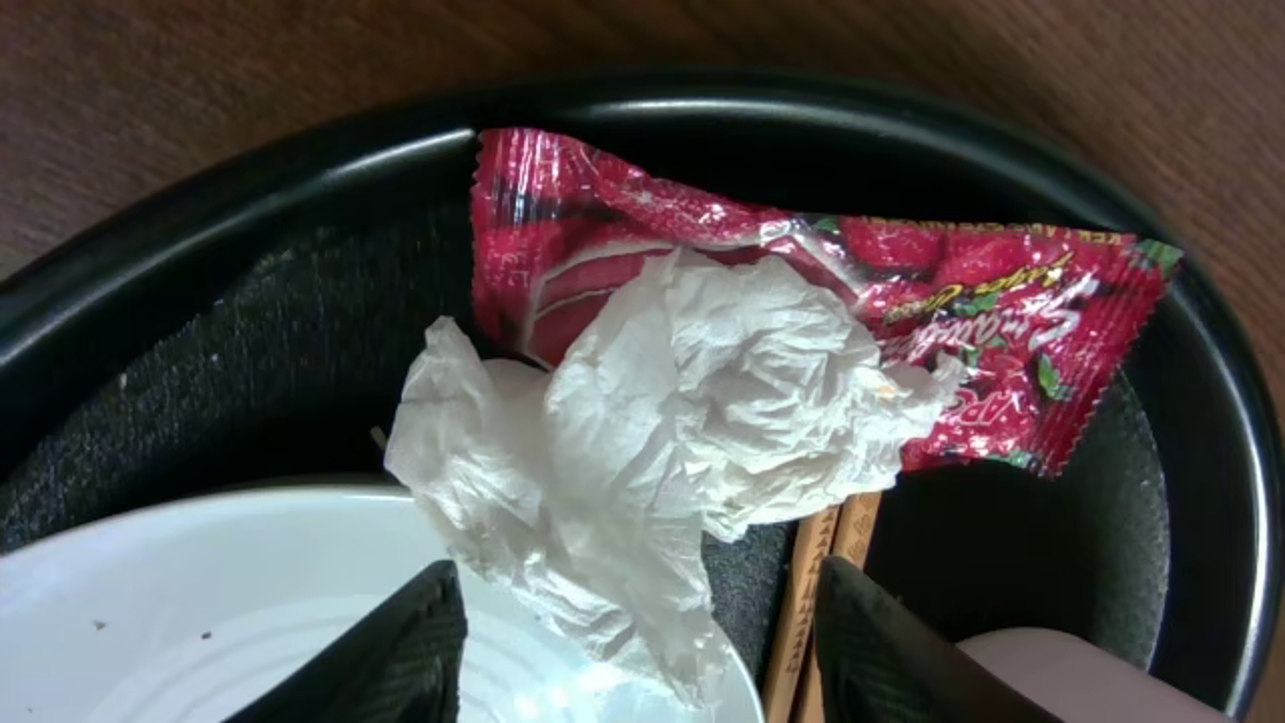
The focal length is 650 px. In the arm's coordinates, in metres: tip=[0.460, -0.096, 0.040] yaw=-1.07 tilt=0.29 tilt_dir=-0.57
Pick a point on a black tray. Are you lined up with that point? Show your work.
Black tray: at (211, 330)
Spot straight below the gripper: (637, 593)
Gap right in the picture: about -0.063 m
Gap up in the picture: about 0.032 m
Picture right, in the arm's axes = (cos(yaw), sin(yaw)) = (cos(-1.07), sin(-1.07)) = (0.480, -0.877)
Picture up, in the arm's axes = (-sin(yaw), cos(yaw)) = (0.877, 0.480)
Move = gap right * picture right + gap up * picture up = -0.063 * (0.480, -0.877) + 0.032 * (0.877, 0.480) = (-0.002, 0.071) m
New position = tip + move = (0.460, -0.096) + (-0.002, 0.071) = (0.458, -0.025) m
Distance to move = sqrt((-0.002)^2 + 0.071^2) = 0.071 m
Lined up (within 0.02 m)? 0.071 >= 0.02, so no
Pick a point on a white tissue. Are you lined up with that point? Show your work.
White tissue: at (719, 414)
Spot straight below the gripper: (637, 593)
Gap right in the picture: about 0.020 m
Gap up in the picture: about 0.019 m
Picture right, in the arm's axes = (cos(yaw), sin(yaw)) = (cos(-1.07), sin(-1.07)) = (0.480, -0.877)
Picture up, in the arm's axes = (-sin(yaw), cos(yaw)) = (0.877, 0.480)
Move = gap right * picture right + gap up * picture up = 0.020 * (0.480, -0.877) + 0.019 * (0.877, 0.480) = (0.026, -0.008) m
New position = tip + move = (0.460, -0.096) + (0.026, -0.008) = (0.486, -0.104) m
Distance to move = sqrt(0.026^2 + (-0.008)^2) = 0.027 m
Lined up (within 0.02 m)? 0.027 >= 0.02, so no
